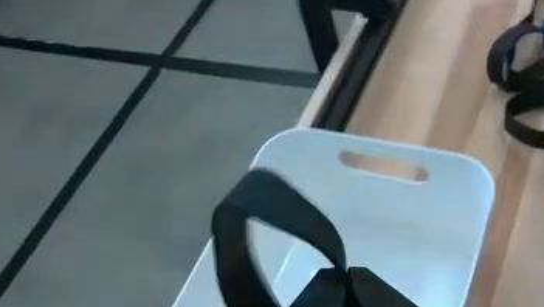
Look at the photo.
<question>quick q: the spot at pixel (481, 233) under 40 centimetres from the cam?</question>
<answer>yes</answer>
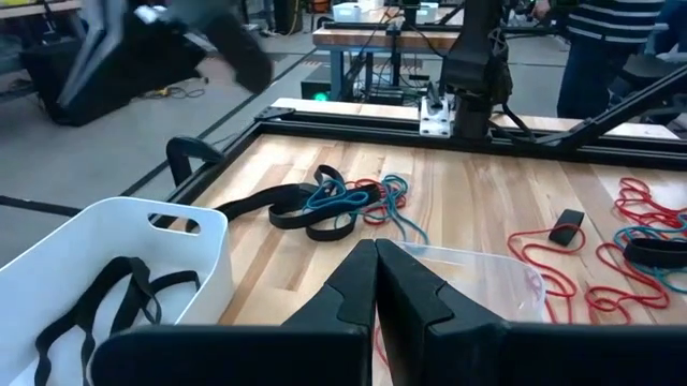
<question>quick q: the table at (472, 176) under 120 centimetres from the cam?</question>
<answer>yes</answer>
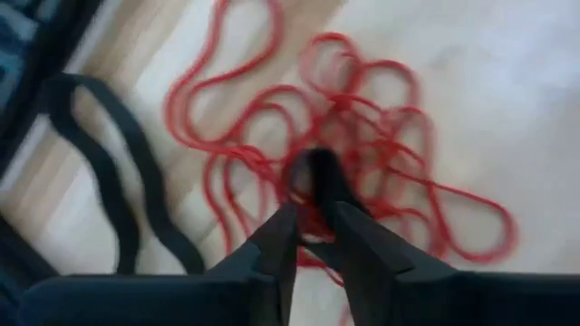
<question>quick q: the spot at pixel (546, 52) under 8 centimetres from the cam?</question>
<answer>no</answer>
